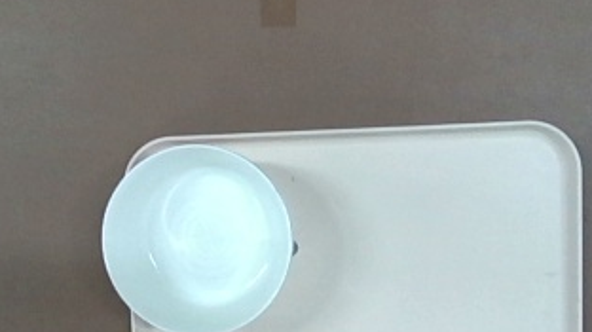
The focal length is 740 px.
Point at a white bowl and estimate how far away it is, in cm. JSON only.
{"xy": [198, 230], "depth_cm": 49.3}
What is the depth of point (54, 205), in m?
0.519
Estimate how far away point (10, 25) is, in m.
0.510
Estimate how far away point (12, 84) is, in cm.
51.3
